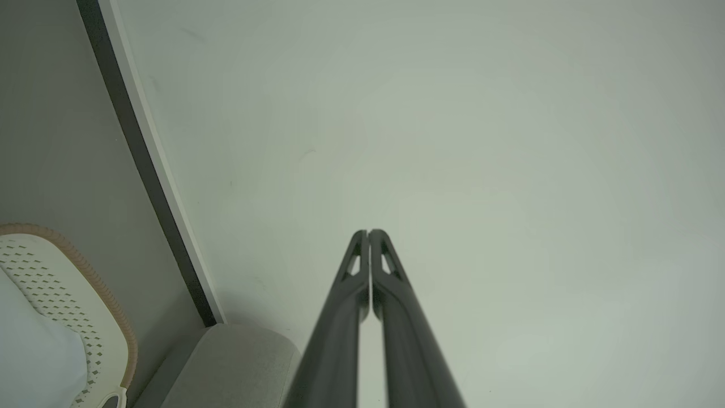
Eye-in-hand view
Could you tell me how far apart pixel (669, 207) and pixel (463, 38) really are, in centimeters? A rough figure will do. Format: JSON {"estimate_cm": 62}
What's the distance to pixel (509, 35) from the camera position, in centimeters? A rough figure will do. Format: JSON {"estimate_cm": 46}
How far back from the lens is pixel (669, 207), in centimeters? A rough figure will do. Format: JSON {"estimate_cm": 60}
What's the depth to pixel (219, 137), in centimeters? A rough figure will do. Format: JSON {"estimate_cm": 56}
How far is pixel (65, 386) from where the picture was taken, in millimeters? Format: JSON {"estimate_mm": 361}
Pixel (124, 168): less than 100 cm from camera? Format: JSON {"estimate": true}
